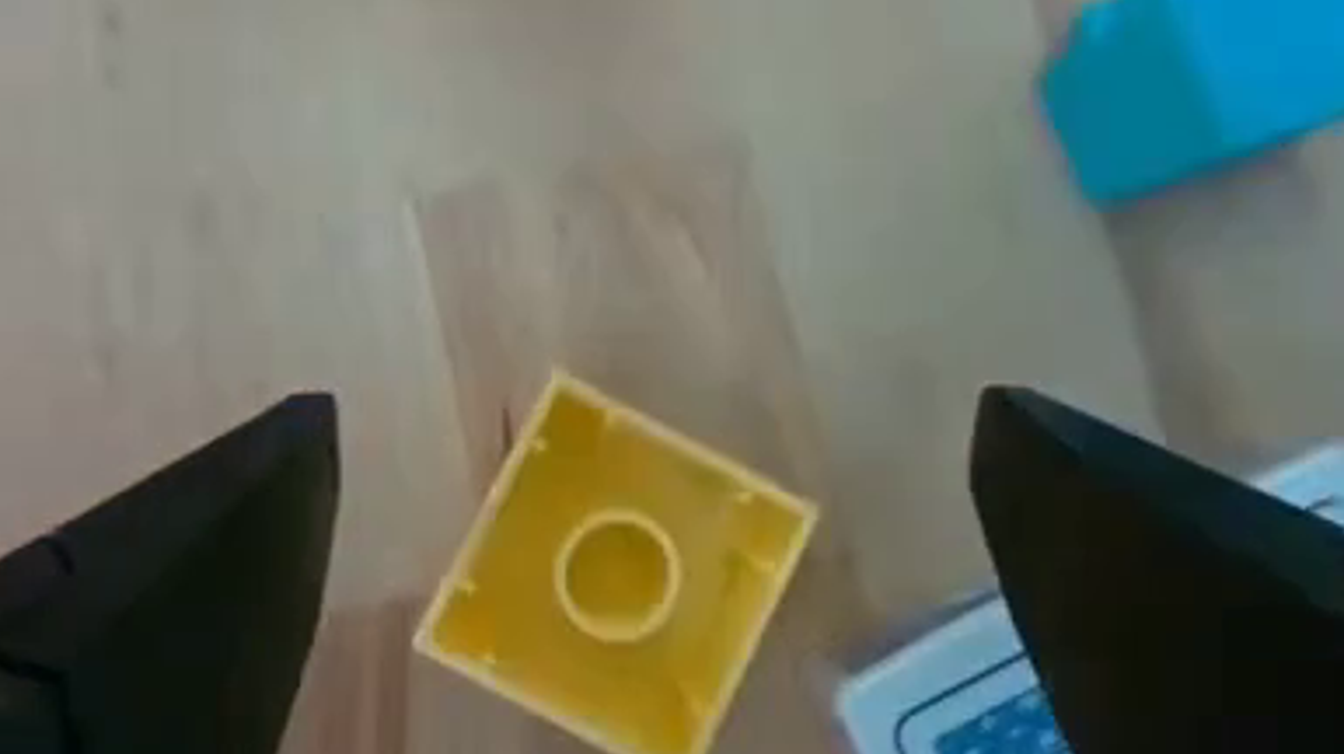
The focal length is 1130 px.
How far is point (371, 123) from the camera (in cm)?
14.5
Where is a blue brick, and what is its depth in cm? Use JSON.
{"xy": [1254, 47], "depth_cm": 11.7}
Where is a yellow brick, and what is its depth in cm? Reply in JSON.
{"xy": [633, 546], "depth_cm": 11.9}
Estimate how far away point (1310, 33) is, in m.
0.12
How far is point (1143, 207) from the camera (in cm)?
14.7
